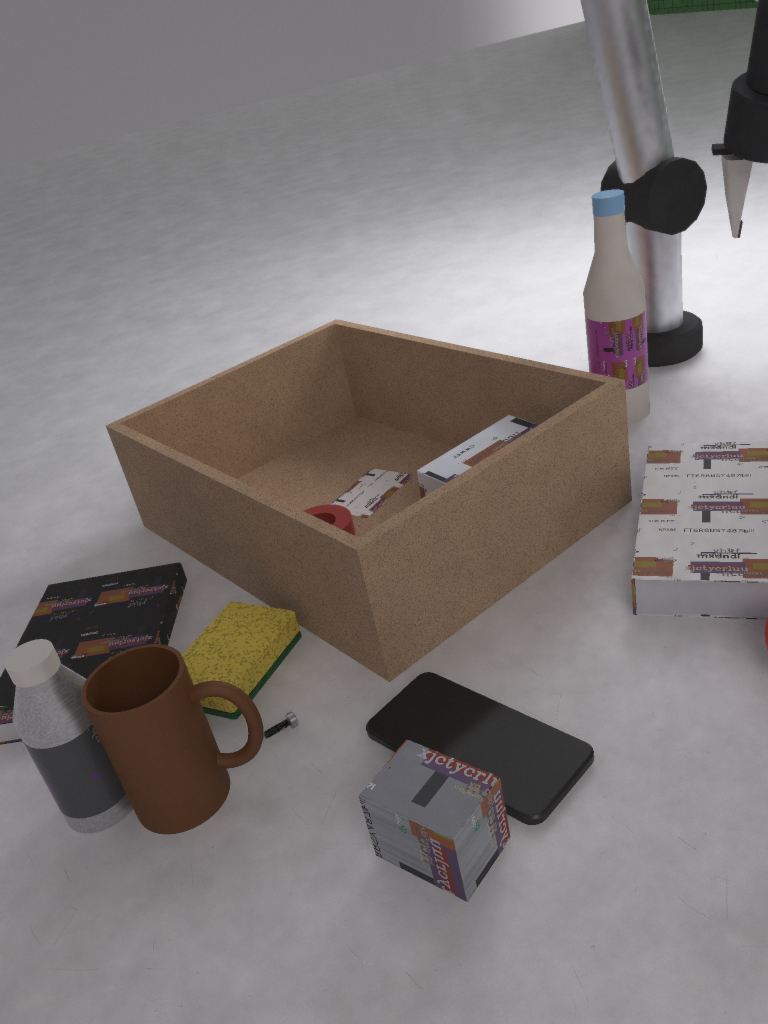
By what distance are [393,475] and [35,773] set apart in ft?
1.47

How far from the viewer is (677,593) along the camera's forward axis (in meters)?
0.67

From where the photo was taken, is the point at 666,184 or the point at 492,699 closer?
the point at 492,699

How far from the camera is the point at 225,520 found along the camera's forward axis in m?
0.77

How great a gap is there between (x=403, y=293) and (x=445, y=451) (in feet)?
1.93

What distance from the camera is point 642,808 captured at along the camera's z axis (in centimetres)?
53.6

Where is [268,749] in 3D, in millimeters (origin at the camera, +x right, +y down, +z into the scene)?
(-82, 168, 637)

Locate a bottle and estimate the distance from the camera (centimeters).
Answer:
(64, 739), 56.1 centimeters

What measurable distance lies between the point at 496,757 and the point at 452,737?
0.04 meters

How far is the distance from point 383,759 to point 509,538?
0.21 m

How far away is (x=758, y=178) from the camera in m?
1.66

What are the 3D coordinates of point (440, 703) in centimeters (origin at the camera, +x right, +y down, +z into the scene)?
(4.0, 13.4, 63.2)

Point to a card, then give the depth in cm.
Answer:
(371, 491), 92.1 cm

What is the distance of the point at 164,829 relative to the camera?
58.6 cm

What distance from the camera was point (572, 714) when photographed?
2.004ft

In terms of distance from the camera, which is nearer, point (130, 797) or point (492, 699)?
point (130, 797)

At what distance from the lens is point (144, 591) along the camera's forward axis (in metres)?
0.81

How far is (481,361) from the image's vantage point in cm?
87.1

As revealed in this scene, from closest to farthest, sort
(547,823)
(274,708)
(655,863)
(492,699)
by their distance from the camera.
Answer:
1. (655,863)
2. (547,823)
3. (492,699)
4. (274,708)
